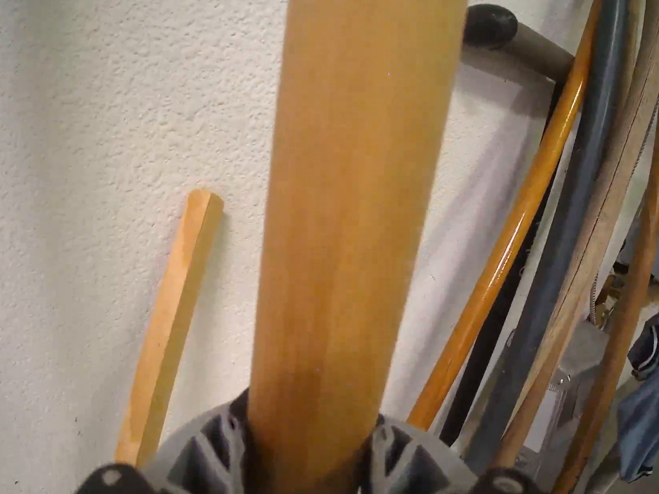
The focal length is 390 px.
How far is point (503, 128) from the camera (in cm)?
41.9
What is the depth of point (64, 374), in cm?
28.3
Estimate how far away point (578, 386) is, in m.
0.628
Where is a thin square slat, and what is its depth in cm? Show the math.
Location: (171, 327)
Endpoints: (149, 322), (188, 333)
Span in pixels = √((188 - 149)² + (333 - 322)²) = 41 px
Actual span ≈ 2.6 cm
Distance from the camera = focal length × actual span / span in pixels = 390 × 2.6 / 41 = 24.7 cm
